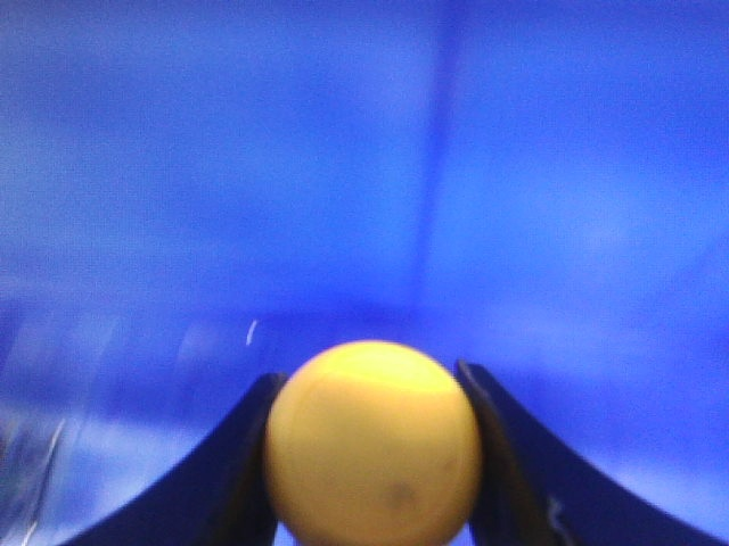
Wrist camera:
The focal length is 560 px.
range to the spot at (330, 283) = 16.0cm
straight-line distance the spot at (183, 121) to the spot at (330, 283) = 7.3cm
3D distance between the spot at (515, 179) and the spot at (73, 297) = 14.3cm
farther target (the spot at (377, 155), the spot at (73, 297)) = the spot at (73, 297)
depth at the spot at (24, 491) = 15.5cm
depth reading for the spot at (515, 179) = 10.1cm
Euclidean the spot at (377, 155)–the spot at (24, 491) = 13.8cm
